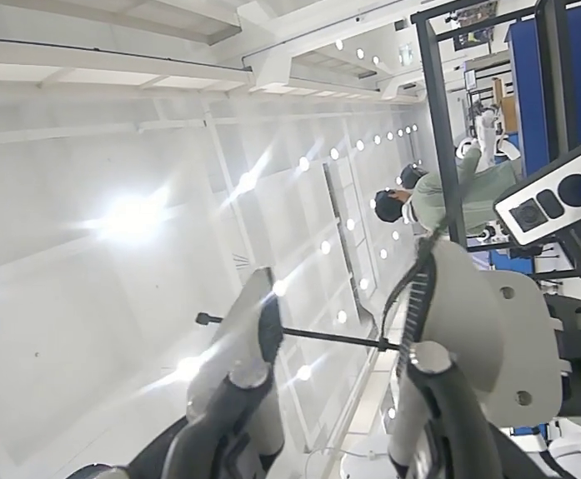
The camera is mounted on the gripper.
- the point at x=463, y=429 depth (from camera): 0.070m
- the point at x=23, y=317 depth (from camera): 3.603m
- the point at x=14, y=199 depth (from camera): 3.690m
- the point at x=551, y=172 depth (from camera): 0.207m
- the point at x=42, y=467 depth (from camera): 3.526m
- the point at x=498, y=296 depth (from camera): 0.152m
